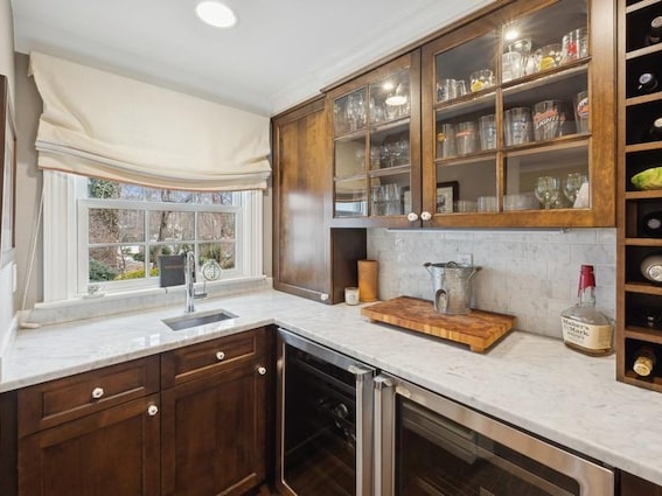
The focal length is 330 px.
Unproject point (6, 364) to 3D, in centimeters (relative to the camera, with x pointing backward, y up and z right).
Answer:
(-122, -42, -116)

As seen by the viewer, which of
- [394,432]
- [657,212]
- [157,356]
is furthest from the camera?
[157,356]

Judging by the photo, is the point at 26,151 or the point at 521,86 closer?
the point at 521,86

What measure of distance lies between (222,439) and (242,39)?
1999 mm

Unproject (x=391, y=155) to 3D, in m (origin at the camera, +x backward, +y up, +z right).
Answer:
(-1.68, 0.48, 0.32)

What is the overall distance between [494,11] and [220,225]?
203 centimetres

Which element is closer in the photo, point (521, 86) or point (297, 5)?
point (521, 86)

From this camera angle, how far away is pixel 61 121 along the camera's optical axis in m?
1.67

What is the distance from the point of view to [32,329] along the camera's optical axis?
1629 millimetres

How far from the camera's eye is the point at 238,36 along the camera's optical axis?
1.69 meters

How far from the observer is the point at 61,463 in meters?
1.22

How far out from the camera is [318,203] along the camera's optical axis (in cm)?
211

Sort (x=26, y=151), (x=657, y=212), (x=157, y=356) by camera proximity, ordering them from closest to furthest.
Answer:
(x=657, y=212)
(x=157, y=356)
(x=26, y=151)

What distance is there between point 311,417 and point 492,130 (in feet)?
4.94

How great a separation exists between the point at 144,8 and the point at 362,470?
2139 mm

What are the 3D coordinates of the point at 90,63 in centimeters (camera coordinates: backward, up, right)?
(-181, 99, -129)

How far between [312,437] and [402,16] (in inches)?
79.9

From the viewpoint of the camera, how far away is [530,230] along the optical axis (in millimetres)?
1434

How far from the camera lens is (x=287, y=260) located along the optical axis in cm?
243

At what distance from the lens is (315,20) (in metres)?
1.56

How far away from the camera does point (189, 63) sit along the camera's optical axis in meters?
1.98

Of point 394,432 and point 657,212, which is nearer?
point 657,212

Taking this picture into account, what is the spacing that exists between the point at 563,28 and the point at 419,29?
1.97 ft
